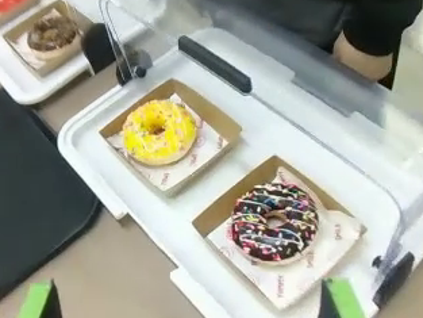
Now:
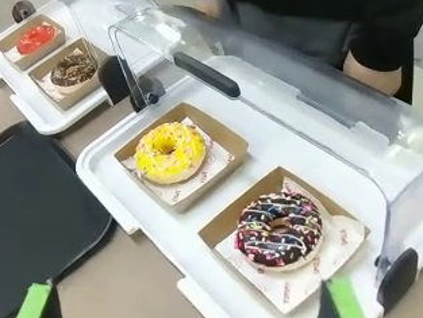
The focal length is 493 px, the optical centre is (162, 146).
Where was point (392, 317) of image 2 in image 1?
[385, 315]
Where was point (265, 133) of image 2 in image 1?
[259, 118]
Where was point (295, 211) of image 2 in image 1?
[292, 205]
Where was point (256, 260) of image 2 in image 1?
[251, 253]
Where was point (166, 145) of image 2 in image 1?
[155, 124]
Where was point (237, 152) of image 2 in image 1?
[229, 135]
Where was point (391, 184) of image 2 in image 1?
[401, 192]
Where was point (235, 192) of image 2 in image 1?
[229, 180]
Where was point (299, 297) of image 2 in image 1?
[293, 291]
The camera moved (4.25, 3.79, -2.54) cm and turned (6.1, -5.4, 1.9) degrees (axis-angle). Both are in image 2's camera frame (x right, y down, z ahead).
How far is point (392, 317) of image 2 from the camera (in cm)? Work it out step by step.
In image 1: (385, 315)
Lens distortion: too large to triangulate
Depth ≈ 40.1 cm
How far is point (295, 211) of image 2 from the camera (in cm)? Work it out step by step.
In image 1: (292, 205)
Lens distortion: too large to triangulate
Depth ≈ 47.9 cm
